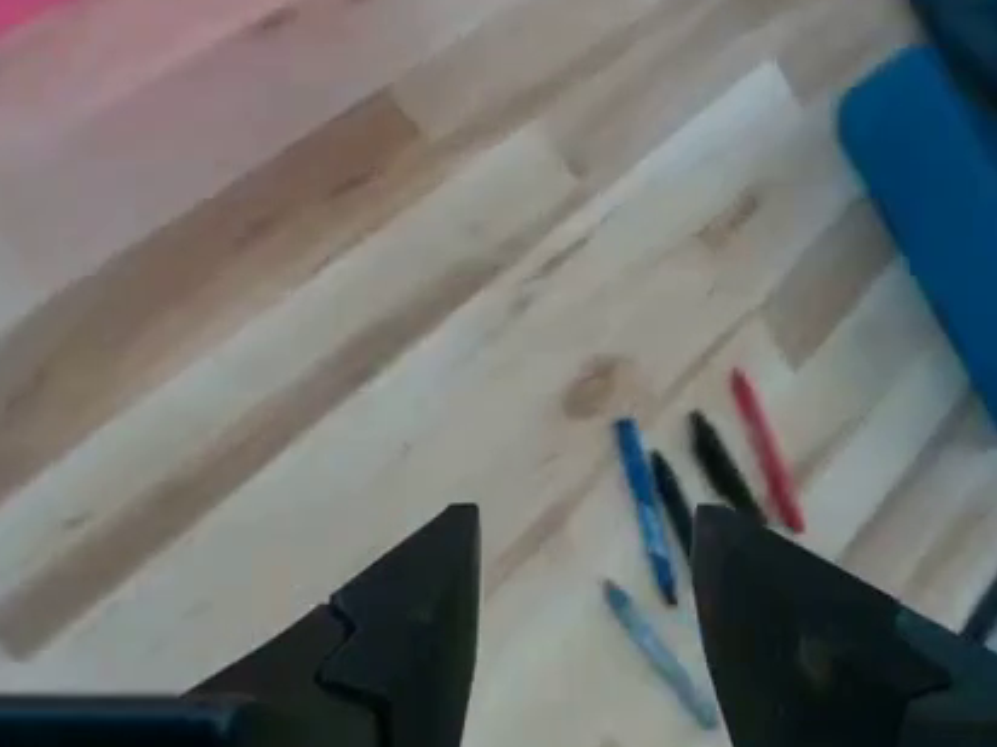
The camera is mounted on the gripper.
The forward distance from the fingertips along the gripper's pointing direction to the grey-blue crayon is 8 in.
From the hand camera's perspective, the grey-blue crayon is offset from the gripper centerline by 7 in down.
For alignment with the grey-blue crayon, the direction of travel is right.
